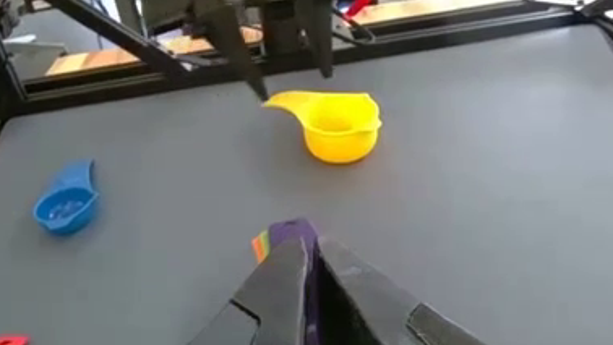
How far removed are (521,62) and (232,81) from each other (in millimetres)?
343

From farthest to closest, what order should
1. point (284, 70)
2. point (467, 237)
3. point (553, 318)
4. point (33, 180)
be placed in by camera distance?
point (284, 70), point (33, 180), point (467, 237), point (553, 318)

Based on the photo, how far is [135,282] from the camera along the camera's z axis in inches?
15.45

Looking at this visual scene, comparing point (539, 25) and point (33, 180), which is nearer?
point (33, 180)

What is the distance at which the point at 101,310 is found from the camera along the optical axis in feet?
1.22

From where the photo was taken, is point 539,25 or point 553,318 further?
point 539,25

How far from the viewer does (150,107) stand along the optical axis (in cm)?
63.6

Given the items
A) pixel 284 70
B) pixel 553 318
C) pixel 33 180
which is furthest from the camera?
pixel 284 70

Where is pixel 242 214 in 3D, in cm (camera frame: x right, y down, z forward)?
(-5.5, 3.6, 44.6)

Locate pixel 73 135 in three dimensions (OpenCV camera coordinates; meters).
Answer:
(-0.275, -0.044, 0.600)

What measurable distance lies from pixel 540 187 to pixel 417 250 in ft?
0.41

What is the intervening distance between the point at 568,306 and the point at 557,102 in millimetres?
268

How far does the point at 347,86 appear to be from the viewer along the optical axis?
2.030 feet

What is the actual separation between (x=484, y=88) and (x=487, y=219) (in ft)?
0.70

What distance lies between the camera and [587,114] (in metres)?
0.52

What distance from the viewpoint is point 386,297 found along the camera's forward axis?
0.08 meters

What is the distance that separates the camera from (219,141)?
550 millimetres

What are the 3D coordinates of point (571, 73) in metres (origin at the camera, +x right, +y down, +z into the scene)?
(0.282, -0.106, 0.583)

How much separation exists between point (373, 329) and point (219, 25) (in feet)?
1.15

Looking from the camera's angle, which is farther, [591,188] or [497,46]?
[497,46]

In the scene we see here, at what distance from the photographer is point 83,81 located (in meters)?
0.70

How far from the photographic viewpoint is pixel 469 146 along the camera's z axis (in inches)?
19.46

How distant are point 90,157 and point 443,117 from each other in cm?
37.5
